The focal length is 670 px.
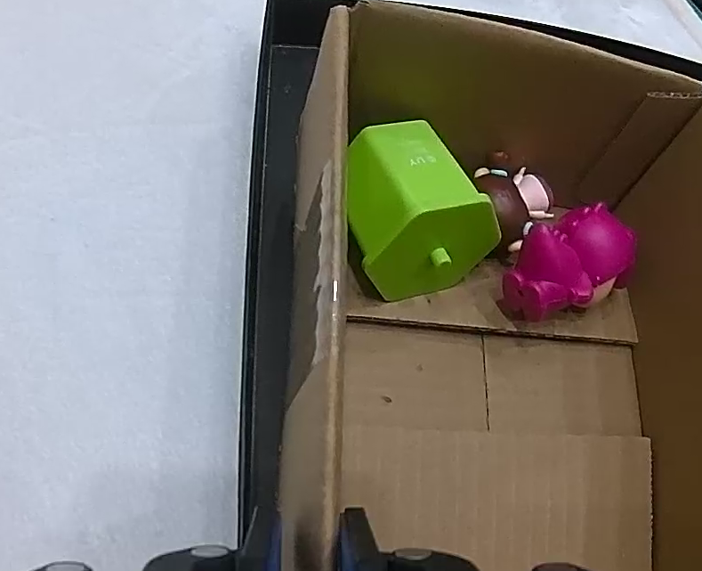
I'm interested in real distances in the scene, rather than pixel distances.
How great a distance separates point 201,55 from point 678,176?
0.784 feet

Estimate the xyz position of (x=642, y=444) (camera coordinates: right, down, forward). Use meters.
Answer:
(0.124, 0.063, 0.255)

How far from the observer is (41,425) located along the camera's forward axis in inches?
9.14

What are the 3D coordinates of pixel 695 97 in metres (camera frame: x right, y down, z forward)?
(0.142, -0.081, 0.240)

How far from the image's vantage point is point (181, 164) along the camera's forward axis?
0.296m

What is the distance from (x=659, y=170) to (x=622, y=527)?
0.501ft

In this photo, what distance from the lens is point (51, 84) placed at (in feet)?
1.005

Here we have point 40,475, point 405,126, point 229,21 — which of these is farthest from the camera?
point 229,21

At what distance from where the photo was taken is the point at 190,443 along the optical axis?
24.1cm

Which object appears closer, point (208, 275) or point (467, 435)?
point (467, 435)

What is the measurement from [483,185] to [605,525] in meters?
0.147

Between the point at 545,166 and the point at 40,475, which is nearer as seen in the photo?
the point at 40,475

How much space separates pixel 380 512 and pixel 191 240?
5.43 inches

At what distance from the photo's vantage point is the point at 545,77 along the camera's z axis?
0.793 ft

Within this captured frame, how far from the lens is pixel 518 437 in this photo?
0.247 m

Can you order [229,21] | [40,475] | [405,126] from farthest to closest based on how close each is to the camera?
[229,21] > [405,126] > [40,475]

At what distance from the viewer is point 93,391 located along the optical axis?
24.2 centimetres

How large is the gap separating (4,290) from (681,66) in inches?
15.16

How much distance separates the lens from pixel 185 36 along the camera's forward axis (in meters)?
0.334

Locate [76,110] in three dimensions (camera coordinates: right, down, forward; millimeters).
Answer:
(-134, -90, 301)

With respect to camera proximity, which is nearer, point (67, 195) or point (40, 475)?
point (40, 475)

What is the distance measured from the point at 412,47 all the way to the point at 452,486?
162 mm

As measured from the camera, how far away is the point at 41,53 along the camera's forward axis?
0.314 m
